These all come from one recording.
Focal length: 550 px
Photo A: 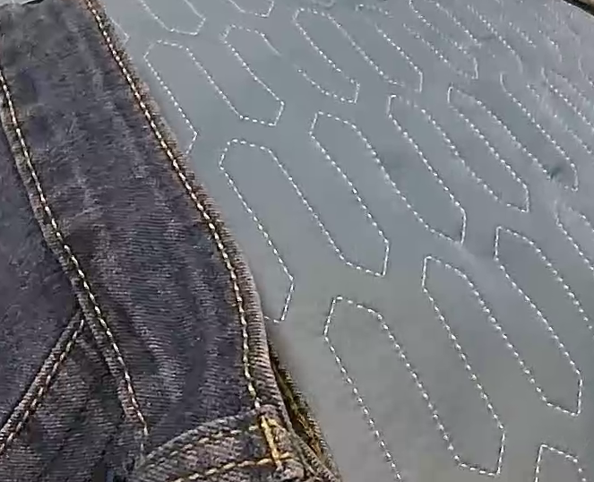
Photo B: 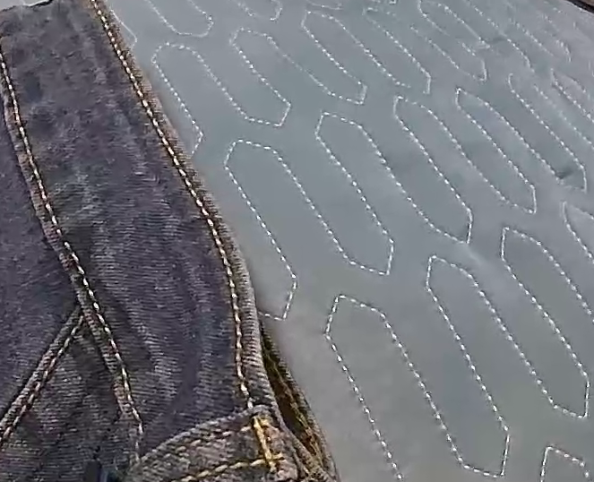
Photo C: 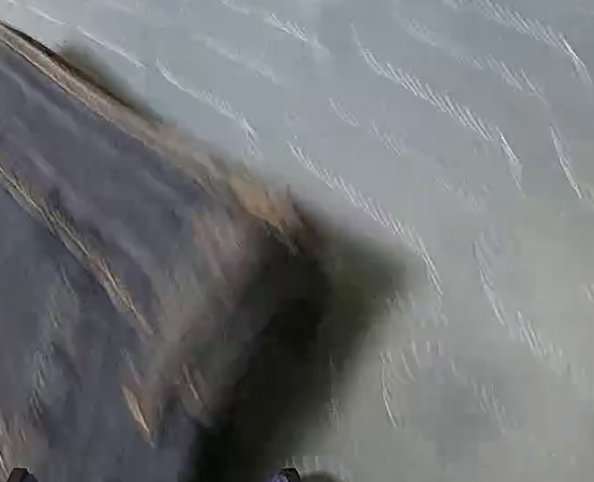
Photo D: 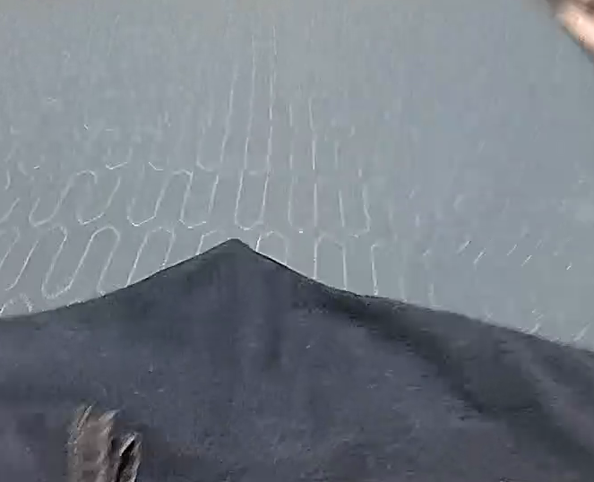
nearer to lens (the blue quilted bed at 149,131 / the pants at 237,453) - the pants
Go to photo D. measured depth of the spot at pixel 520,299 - 30.2 cm
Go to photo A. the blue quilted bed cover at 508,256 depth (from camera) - 18.0 cm
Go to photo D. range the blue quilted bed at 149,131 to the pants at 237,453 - 28.4 cm
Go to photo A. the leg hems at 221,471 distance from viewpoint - 9.1 cm
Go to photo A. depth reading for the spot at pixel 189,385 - 10.6 cm
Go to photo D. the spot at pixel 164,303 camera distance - 25.6 cm
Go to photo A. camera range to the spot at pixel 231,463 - 9.2 cm
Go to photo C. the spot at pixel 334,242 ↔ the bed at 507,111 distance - 6.5 cm
